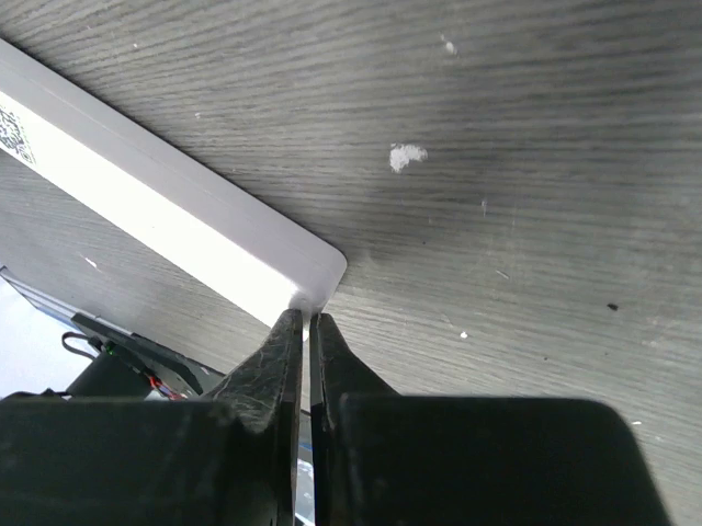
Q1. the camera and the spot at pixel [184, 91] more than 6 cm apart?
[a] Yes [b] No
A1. a

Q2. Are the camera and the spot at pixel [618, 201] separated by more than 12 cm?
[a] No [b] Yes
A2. a

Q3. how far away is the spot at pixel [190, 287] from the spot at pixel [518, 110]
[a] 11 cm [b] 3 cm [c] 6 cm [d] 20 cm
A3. d

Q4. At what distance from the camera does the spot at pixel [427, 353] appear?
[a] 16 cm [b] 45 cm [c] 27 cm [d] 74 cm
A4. a

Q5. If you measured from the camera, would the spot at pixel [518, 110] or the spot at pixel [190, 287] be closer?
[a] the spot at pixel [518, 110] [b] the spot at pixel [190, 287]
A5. a

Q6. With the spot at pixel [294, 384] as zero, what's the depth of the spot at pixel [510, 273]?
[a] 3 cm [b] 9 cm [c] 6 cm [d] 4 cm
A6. a

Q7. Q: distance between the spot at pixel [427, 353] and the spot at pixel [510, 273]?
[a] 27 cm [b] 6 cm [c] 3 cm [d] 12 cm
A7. b

